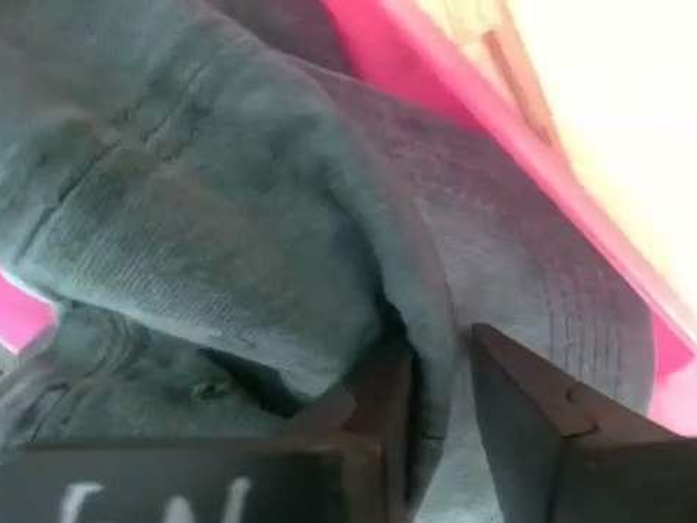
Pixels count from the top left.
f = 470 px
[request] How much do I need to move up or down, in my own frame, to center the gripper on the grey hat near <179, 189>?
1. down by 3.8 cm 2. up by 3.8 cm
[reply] 2
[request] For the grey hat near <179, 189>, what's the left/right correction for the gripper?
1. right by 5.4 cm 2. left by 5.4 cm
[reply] 2
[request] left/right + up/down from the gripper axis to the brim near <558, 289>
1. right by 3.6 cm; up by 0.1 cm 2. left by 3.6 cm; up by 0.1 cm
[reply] 1
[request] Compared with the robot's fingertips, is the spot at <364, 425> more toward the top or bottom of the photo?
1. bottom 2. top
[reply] 1
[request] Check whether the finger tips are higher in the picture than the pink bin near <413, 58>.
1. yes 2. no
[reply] 2
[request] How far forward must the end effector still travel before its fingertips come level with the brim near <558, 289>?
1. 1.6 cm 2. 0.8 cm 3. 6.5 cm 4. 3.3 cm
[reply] 4
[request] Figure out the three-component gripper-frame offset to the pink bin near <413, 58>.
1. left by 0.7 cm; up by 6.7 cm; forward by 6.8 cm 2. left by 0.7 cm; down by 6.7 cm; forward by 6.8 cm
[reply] 1
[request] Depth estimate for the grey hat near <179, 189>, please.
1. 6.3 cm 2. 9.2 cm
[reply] 2
